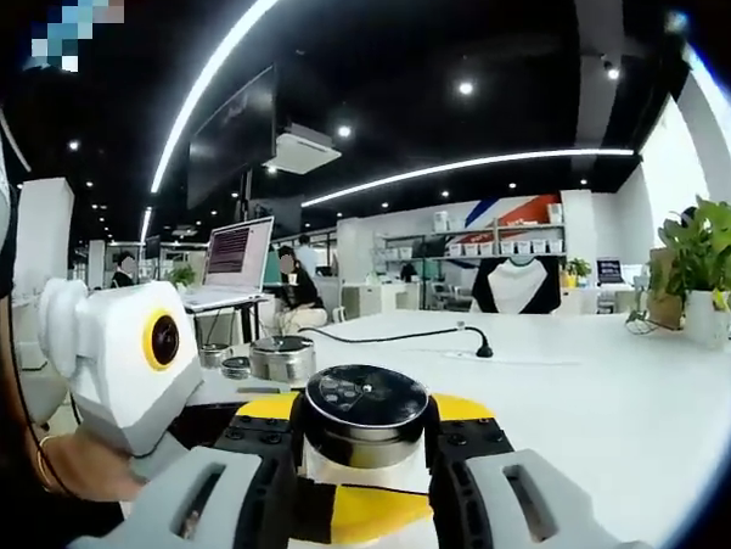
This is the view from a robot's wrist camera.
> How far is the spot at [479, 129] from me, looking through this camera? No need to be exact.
294 centimetres
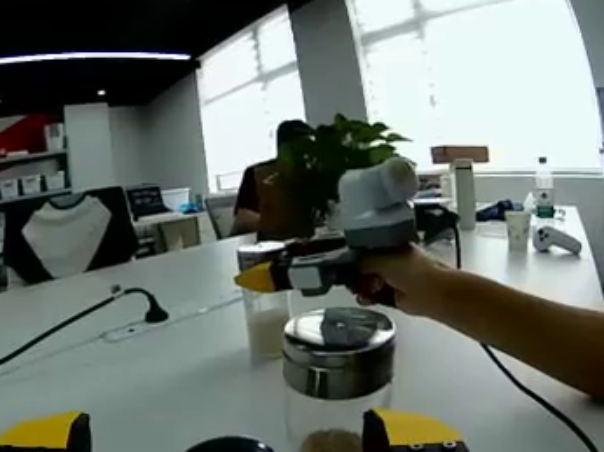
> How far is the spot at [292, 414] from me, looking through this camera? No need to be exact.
16 centimetres
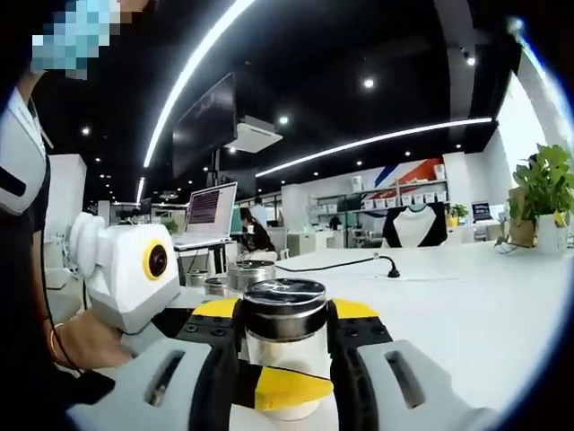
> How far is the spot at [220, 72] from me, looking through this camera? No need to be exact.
194 centimetres
